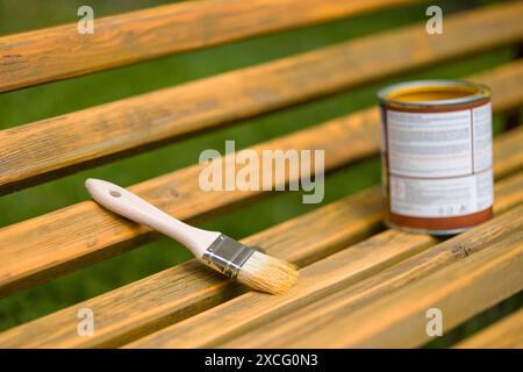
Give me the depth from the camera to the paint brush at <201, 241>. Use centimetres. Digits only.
116
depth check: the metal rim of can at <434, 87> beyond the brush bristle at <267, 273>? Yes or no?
Yes
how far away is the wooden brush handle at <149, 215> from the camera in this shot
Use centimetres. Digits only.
118
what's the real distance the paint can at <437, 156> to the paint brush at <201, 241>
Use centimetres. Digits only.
22
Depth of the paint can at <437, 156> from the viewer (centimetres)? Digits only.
122
